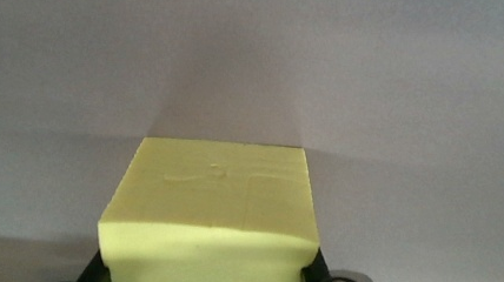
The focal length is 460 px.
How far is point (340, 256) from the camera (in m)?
0.195
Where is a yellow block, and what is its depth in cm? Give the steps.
Pixel: (209, 230)
Edges: (101, 249), (317, 249)
Size in pixels = 317 - 101 = 216 px
Real size ≈ 6.0 cm
Depth = focal length · real size / size in pixels = 460 · 6.0 / 216 = 12.8 cm
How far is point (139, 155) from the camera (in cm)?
16.1
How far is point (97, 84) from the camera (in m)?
0.167
